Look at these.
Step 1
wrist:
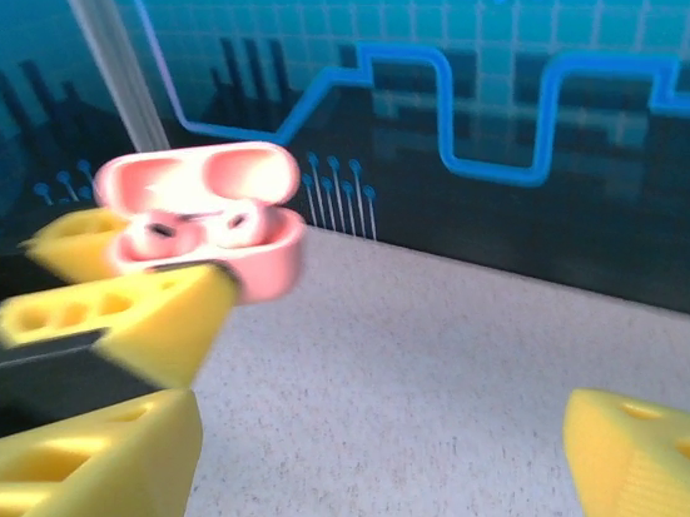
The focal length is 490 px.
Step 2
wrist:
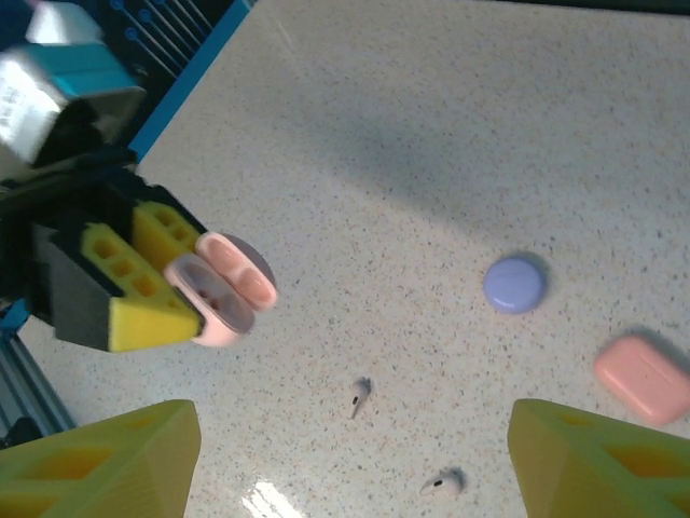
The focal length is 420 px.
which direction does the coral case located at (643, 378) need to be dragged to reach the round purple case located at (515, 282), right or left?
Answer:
left
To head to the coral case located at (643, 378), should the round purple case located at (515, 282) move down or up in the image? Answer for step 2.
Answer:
down
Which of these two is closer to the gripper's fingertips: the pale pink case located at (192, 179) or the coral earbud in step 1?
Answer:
coral earbud
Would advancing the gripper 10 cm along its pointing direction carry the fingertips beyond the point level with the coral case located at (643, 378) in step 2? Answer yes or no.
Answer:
no
